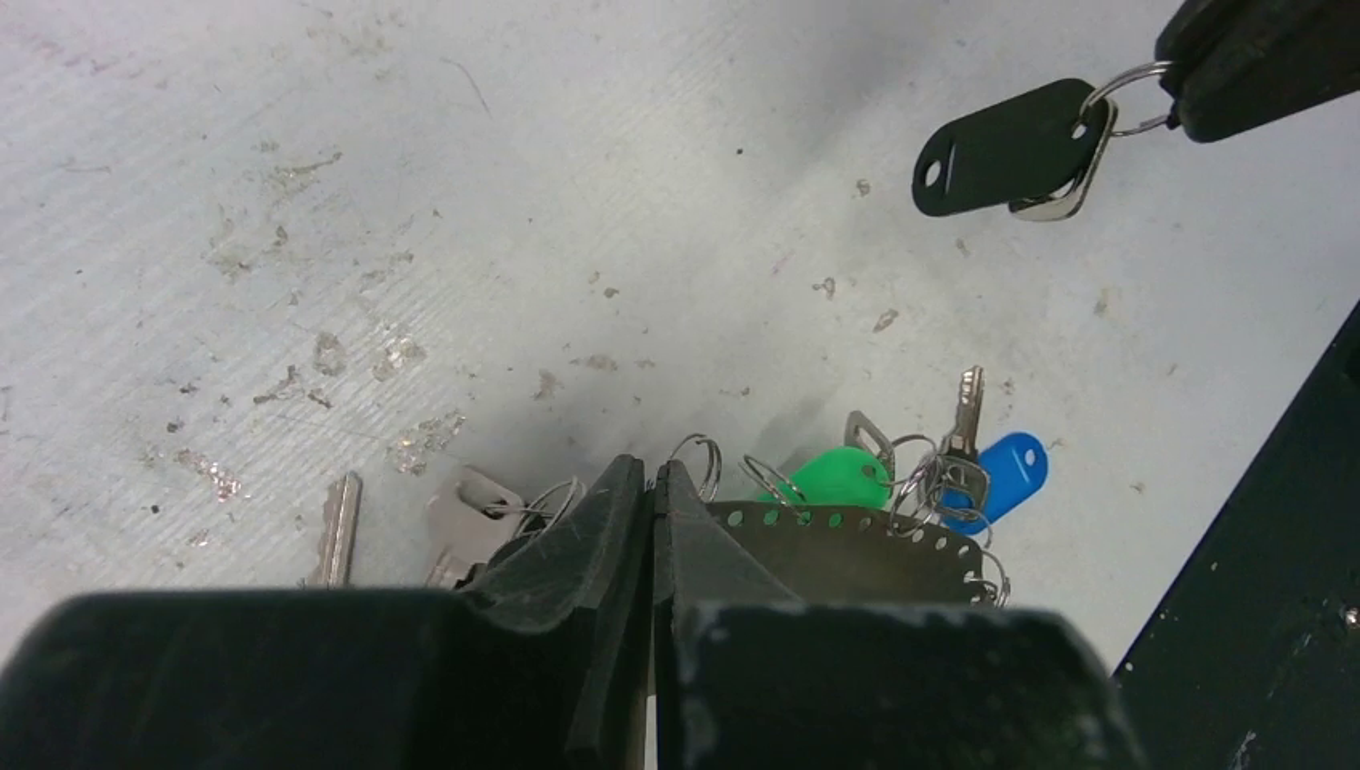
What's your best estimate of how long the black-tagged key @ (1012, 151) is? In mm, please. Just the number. 43
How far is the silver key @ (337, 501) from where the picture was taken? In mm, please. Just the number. 174
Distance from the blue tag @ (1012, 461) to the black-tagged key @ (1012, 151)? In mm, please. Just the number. 133
